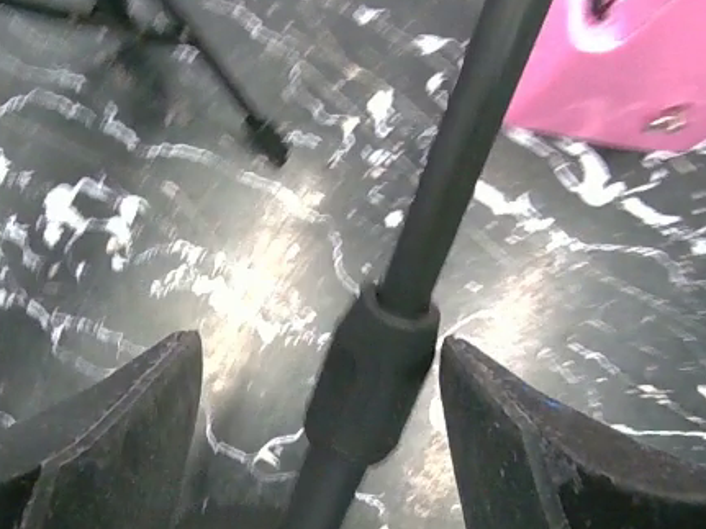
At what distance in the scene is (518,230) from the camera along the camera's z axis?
302mm

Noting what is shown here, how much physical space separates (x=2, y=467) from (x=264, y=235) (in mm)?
218

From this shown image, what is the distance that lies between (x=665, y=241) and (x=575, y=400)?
0.09 m

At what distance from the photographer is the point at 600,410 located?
0.29 meters

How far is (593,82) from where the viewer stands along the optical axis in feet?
0.89

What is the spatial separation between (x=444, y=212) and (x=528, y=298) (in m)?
0.19

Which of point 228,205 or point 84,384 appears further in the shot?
point 228,205

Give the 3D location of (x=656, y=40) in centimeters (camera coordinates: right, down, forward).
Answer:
(11.6, -8.6, 25.0)

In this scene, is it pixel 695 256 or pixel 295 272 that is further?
pixel 695 256

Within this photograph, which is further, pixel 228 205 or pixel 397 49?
pixel 397 49

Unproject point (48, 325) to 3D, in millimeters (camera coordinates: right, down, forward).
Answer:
(-128, 26, 264)

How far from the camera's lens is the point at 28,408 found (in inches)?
10.10

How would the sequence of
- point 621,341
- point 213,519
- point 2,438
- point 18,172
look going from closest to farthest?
point 2,438 → point 213,519 → point 18,172 → point 621,341

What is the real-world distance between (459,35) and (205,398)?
0.21m

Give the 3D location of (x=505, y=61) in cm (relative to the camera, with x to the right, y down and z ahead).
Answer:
(2.6, -3.5, 11.2)

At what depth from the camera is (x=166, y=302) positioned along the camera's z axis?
27.3cm

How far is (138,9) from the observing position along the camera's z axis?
29.9 centimetres

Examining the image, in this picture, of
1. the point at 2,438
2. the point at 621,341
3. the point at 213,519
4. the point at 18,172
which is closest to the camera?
the point at 2,438

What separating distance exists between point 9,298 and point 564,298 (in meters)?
0.24

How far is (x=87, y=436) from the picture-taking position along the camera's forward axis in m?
0.08

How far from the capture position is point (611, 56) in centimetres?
25.6

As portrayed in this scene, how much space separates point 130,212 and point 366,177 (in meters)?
0.11

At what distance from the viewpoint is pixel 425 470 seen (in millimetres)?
274
